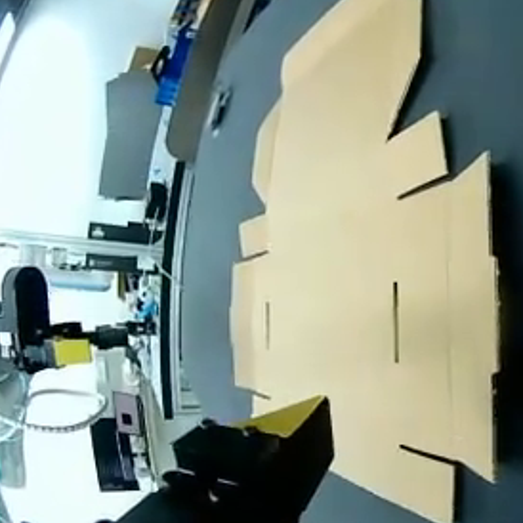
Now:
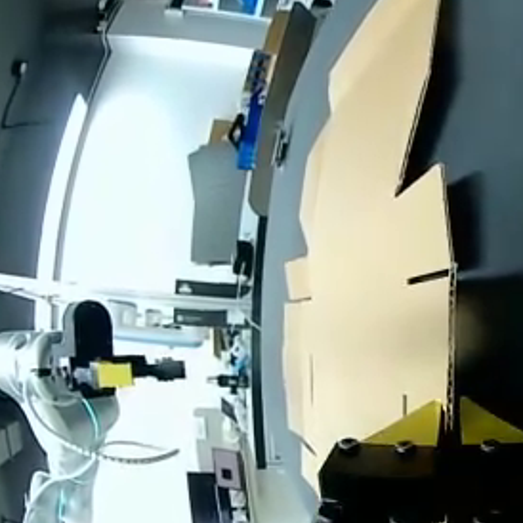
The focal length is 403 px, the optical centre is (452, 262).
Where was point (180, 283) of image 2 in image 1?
[93, 226]
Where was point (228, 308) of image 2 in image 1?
[139, 254]
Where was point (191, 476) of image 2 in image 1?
[97, 423]
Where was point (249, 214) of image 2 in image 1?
[163, 154]
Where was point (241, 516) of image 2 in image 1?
[142, 462]
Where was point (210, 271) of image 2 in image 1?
[117, 207]
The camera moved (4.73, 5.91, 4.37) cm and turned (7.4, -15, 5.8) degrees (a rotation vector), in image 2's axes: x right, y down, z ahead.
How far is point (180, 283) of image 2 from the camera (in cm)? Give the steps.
In image 1: (93, 226)
Lens distortion: too large to triangulate
Estimated depth ≈ 131.4 cm
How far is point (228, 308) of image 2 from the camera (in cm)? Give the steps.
In image 1: (139, 254)
Lens distortion: too large to triangulate
Estimated depth ≈ 130.4 cm
